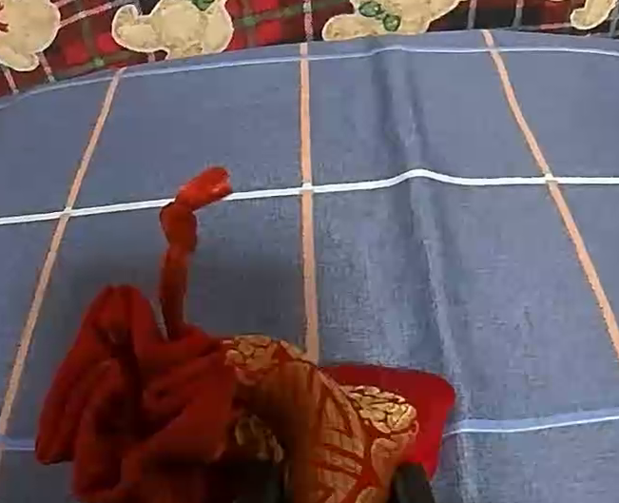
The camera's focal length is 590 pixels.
- real distance pixel column 531, row 474 to pixel column 367, row 478: 0.050m
- d_depth(pixel column 549, row 40, pixel column 531, row 474): 0.138m
- pixel column 125, row 156 camera range: 0.226m
